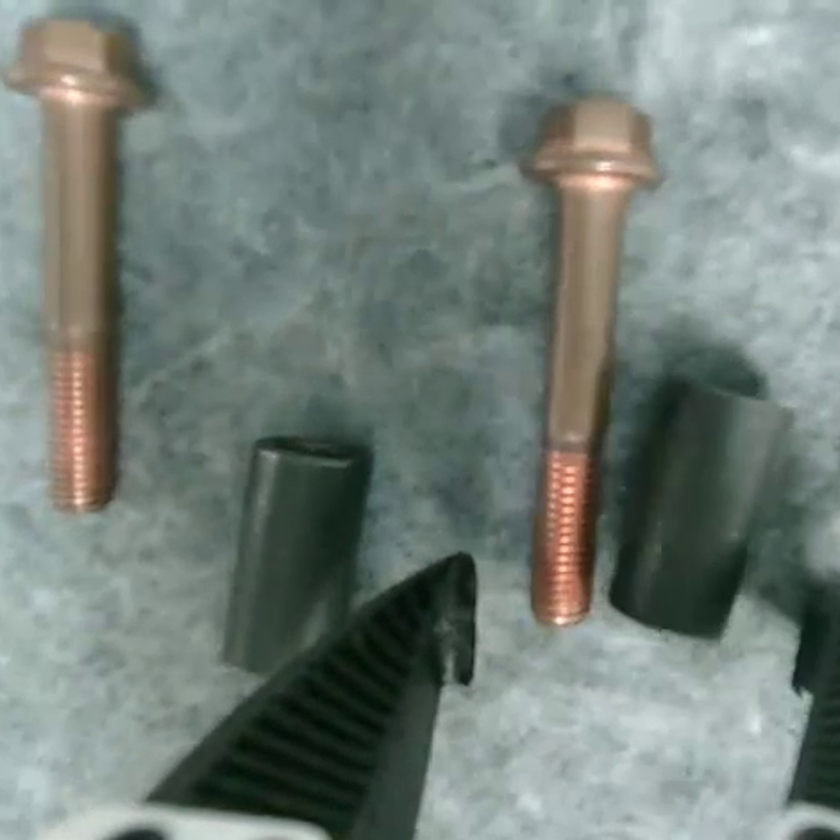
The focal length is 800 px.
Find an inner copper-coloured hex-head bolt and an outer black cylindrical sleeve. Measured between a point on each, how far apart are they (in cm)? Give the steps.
Inner copper-coloured hex-head bolt: pixel (583, 340), depth ≈ 11.5 cm
Outer black cylindrical sleeve: pixel (295, 554), depth ≈ 11.8 cm
Difference across the image ≈ 5.2 cm
Depth difference = 11.8 - 11.5 = 0.3 cm
Distance = √(difference across the image² + depth difference²) = √(5.2² + 0.3²) = 5.2 cm
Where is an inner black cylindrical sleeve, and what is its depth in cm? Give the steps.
Pixel: (697, 508)
Edge pixels: (659, 627), (729, 394)
Size in the image = √((729 - 659)² + (627 - 394)²) = 243 px
Real size ≈ 3.4 cm
Distance from the camera = focal length · real size / size in the image = 800 · 3.4 / 243 = 11.2 cm
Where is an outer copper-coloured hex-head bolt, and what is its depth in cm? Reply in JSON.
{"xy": [74, 261], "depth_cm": 12.3}
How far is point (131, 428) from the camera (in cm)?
13.3
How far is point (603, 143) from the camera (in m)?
0.11
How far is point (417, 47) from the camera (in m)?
0.12
